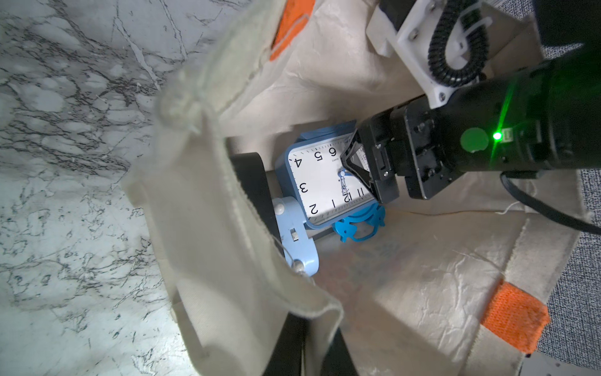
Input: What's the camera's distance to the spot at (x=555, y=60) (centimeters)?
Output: Relative to the camera, the spot at (x=555, y=60) sits at a depth of 9.8 centimetres.
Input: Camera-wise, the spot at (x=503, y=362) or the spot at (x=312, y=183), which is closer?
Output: Of the spot at (x=312, y=183) and the spot at (x=503, y=362), the one nearer the lens is the spot at (x=503, y=362).
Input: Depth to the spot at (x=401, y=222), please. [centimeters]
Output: From the viewpoint of this photo, the spot at (x=401, y=222) is 30.0 centimetres away.
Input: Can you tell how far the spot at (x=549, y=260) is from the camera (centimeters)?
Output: From the lens, the spot at (x=549, y=260) is about 15.8 centimetres away.
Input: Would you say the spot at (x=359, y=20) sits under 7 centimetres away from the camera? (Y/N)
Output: N
